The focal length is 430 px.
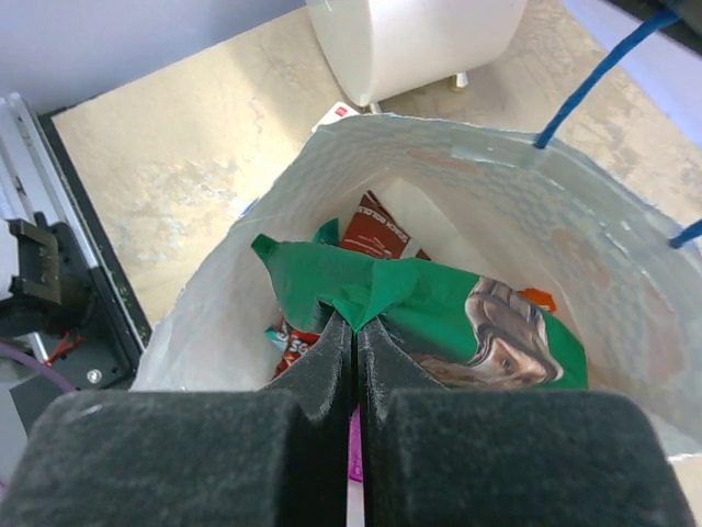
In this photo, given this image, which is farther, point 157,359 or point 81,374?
point 81,374

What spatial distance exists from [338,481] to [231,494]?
3.8 centimetres

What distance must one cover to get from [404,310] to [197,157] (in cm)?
47.2

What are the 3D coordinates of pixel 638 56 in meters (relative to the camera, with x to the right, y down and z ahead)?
(0.383, -0.290, 0.580)

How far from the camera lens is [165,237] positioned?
0.50 m

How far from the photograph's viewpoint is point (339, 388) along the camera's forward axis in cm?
8.1

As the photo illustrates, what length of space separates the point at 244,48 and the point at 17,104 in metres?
0.30

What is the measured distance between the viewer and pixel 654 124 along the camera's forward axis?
571 millimetres

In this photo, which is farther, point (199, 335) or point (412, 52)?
point (412, 52)

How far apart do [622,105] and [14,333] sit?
0.74 meters

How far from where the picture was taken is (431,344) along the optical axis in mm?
143

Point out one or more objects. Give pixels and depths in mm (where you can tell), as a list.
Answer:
- cylinder (417, 38): 400 mm
- box (335, 113)

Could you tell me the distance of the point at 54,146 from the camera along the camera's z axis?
53.3 cm

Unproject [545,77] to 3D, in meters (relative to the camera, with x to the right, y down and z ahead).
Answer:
(0.258, -0.263, 0.586)

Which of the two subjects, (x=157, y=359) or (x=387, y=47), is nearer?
(x=157, y=359)

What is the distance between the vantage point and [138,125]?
544 mm

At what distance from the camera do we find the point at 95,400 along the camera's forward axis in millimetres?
34

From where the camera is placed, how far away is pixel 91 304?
0.46 metres
